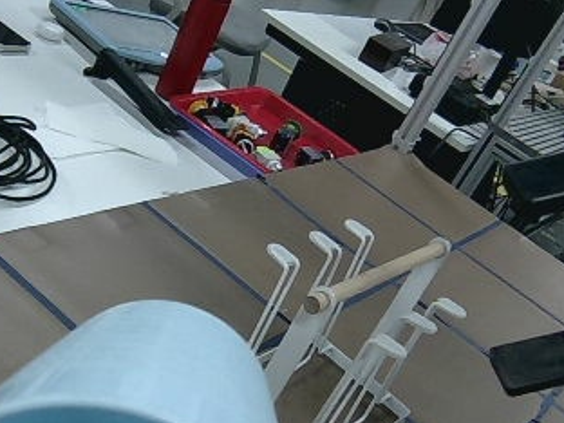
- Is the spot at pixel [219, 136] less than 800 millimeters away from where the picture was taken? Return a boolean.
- False
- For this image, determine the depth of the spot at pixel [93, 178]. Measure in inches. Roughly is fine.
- 44 inches.
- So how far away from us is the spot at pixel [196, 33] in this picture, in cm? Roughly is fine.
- 140 centimeters.
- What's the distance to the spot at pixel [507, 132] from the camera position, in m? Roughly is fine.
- 2.04 meters.
